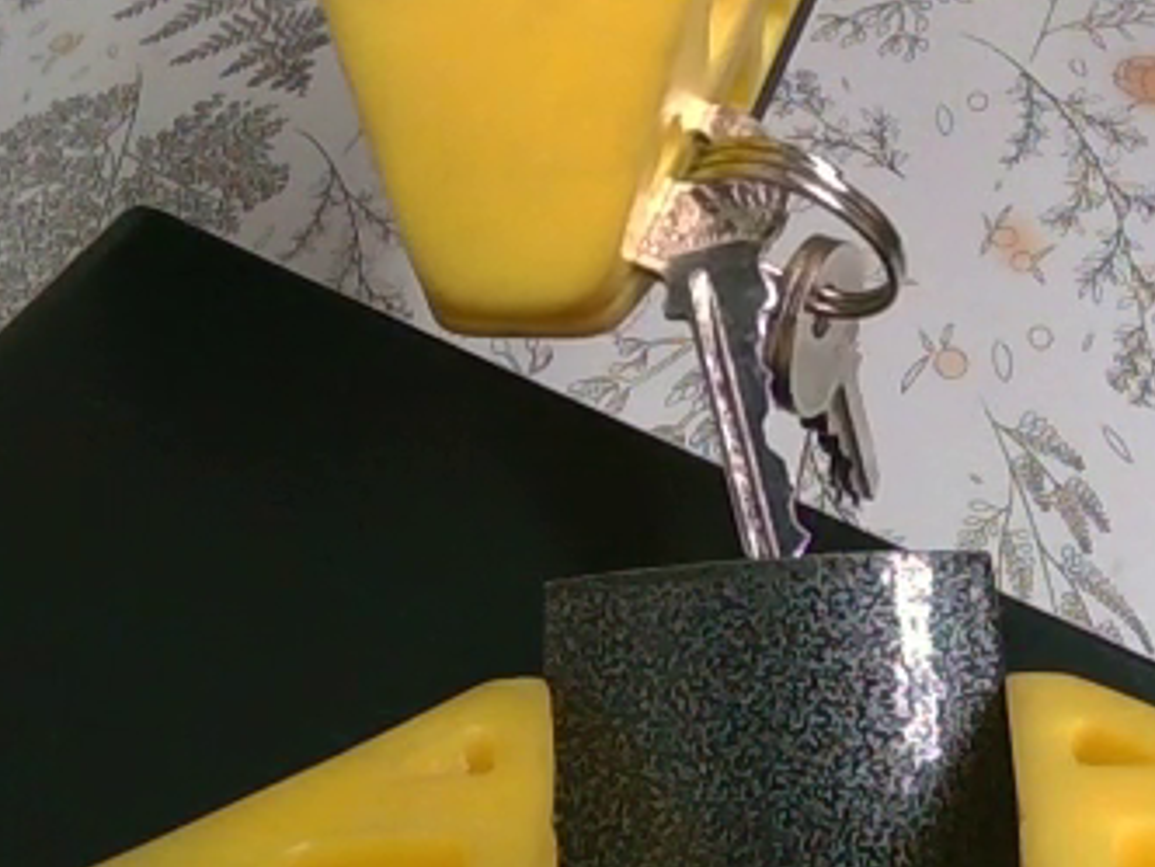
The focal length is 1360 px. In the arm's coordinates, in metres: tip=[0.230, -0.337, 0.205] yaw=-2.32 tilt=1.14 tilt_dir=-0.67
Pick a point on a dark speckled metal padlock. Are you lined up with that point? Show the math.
Dark speckled metal padlock: pixel (784, 732)
Going straight down, the gripper lands at: (785, 752)
Offset right in the picture ≈ 0.001 m
Offset up in the picture ≈ -0.001 m
Picture right, in the arm's axes = (cos(yaw), sin(yaw)) = (cos(-2.32), sin(-2.32)) = (-0.681, -0.732)
Picture up, in the arm's axes = (-sin(yaw), cos(yaw)) = (0.732, -0.681)
Move = offset right * picture right + offset up * picture up = 0.001 * (-0.681, -0.732) + (-0.001) * (0.732, -0.681) = (-0.001, 0.000) m
New position = tip + move = (0.230, -0.337) + (-0.001, 0.000) = (0.229, -0.337) m
Distance to move = sqrt((-0.001)^2 + 0.000^2) = 0.001 m
Lined up (within 0.02 m)? 0.001 < 0.02, so yes
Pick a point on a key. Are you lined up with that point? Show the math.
Key: pixel (704, 238)
Going straight down, the gripper lands at: (785, 752)
Offset right in the picture ≈ -0.004 m
Offset up in the picture ≈ 0.036 m
Picture right, in the arm's axes = (cos(yaw), sin(yaw)) = (cos(-2.32), sin(-2.32)) = (-0.681, -0.732)
Picture up, in the arm's axes = (-sin(yaw), cos(yaw)) = (0.732, -0.681)
Move = offset right * picture right + offset up * picture up = -0.004 * (-0.681, -0.732) + 0.036 * (0.732, -0.681) = (0.029, -0.022) m
New position = tip + move = (0.230, -0.337) + (0.029, -0.022) = (0.259, -0.359) m
Distance to move = sqrt(0.029^2 + (-0.022)^2) = 0.036 m
Lined up (within 0.02 m)? 0.036 >= 0.02, so no
